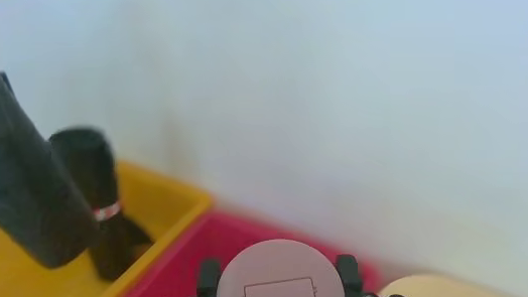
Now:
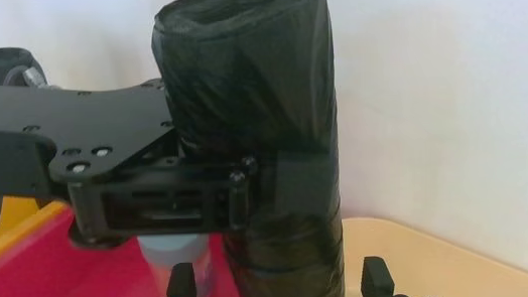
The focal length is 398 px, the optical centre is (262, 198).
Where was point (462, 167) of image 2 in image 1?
[515, 235]
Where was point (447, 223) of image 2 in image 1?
[498, 280]
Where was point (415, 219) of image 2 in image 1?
[467, 276]
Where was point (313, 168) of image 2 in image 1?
moved
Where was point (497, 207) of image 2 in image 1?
out of view
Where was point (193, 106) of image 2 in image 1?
moved
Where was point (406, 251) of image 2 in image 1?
out of view
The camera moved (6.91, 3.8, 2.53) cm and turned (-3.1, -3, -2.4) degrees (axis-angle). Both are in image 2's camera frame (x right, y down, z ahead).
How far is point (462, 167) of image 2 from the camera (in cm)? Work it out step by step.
Match in image 1: (515, 235)
Lens distortion: small
Without the rotation = (515, 235) rotated by (3.1, 3, 2.4) degrees = (543, 226)
Disparity in x = 543 - 462 = 81 px
Pixels from centre = 543 - 262 = 281 px
Depth = (focal length · move right - pixels from centre · move ahead) / disparity = (398 · 6.91 - 281 · 2.53) / 81 = (2750.18 - 710.93) / 81 = 2039.25 / 81 = 25.2 cm
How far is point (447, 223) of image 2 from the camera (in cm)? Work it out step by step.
Match in image 1: (498, 280)
Lens distortion: small
Without the rotation = (498, 280) rotated by (3.1, 3, 2.4) degrees = (521, 271)
Disparity in x = 521 - 447 = 74 px
Pixels from centre = 521 - 262 = 259 px
Depth = (focal length · move right - pixels from centre · move ahead) / disparity = (398 · 6.91 - 259 · 2.53) / 74 = (2750.18 - 655.27) / 74 = 2094.91 / 74 = 28.3 cm
